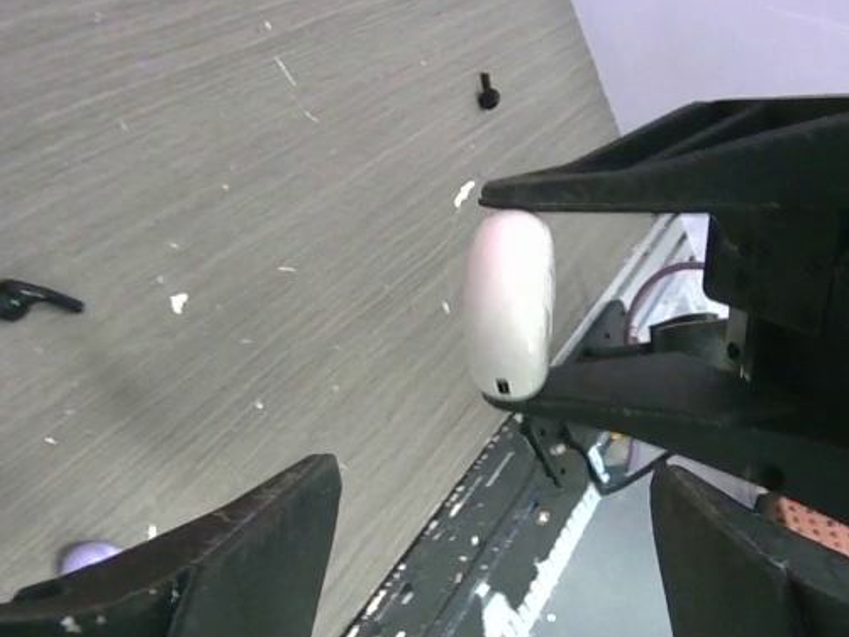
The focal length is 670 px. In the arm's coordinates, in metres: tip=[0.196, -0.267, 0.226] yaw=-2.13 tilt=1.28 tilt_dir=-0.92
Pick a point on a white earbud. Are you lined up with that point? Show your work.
White earbud: pixel (510, 263)
Going straight down, the gripper lands at: (114, 501)
Offset right in the picture ≈ 0.001 m
Offset up in the picture ≈ 0.048 m
Picture right, in the arm's axes = (cos(yaw), sin(yaw)) = (cos(-2.13), sin(-2.13)) = (-0.531, -0.848)
Picture up, in the arm's axes = (-sin(yaw), cos(yaw)) = (0.848, -0.531)
Move = offset right × picture right + offset up × picture up = 0.001 × (-0.531, -0.848) + 0.048 × (0.848, -0.531) = (0.040, -0.026) m
Target = tip + move = (0.196, -0.267) + (0.040, -0.026) = (0.236, -0.293) m
Length of the move = √(0.040² + (-0.026)²) = 0.048 m
Lined up (within 0.02 m)? 0.048 ≥ 0.02, so no
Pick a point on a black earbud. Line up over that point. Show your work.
Black earbud: pixel (11, 299)
Going straight down, the gripper lands at: (114, 501)
Offset right in the picture ≈ -0.051 m
Offset up in the picture ≈ 0.073 m
Picture right, in the arm's axes = (cos(yaw), sin(yaw)) = (cos(-2.13), sin(-2.13)) = (-0.531, -0.848)
Picture up, in the arm's axes = (-sin(yaw), cos(yaw)) = (0.848, -0.531)
Move = offset right × picture right + offset up × picture up = -0.051 × (-0.531, -0.848) + 0.073 × (0.848, -0.531) = (0.089, 0.004) m
Target = tip + move = (0.196, -0.267) + (0.089, 0.004) = (0.285, -0.263) m
Length of the move = √(0.089² + 0.004²) = 0.089 m
Lined up already (within 0.02 m)? 0.089 ≥ 0.02, so no
